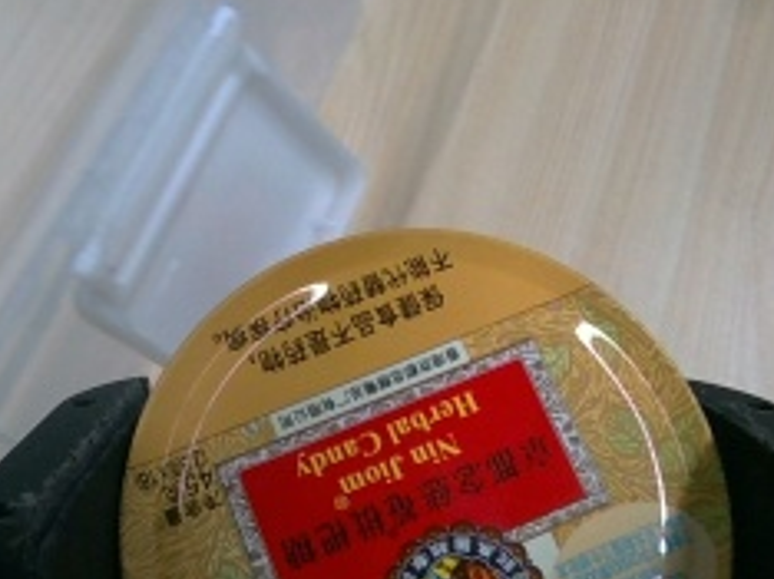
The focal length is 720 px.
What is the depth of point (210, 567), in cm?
7.6
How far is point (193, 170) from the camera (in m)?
0.148
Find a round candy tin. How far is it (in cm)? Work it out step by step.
Location: (428, 547)
Opposite edges: (124, 502), (726, 502)
Size in the image = 726 - 124 = 602 px
Real size ≈ 6.6 cm
Distance = focal length * real size / size in the image = 720 * 6.6 / 602 = 7.9 cm
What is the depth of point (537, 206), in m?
0.237
